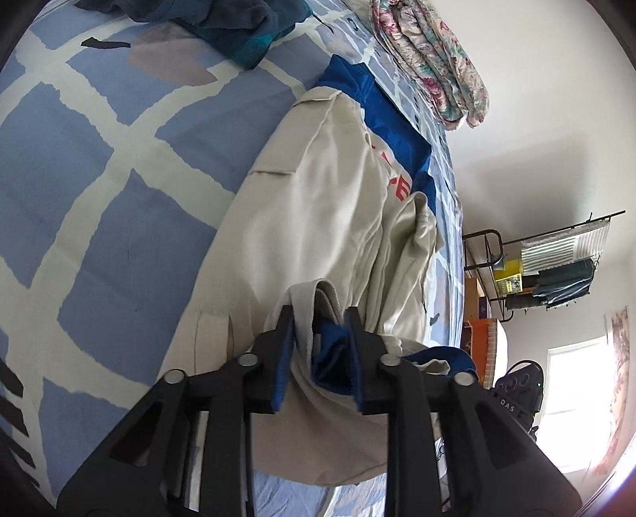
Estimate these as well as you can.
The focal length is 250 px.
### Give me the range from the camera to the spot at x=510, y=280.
I'd estimate 72.1 inches.

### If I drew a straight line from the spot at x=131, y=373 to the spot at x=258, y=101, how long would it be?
Around 10.2 inches.

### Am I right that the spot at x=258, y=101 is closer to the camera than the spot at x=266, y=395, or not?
no

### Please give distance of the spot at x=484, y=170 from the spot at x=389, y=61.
54.4 inches or so.

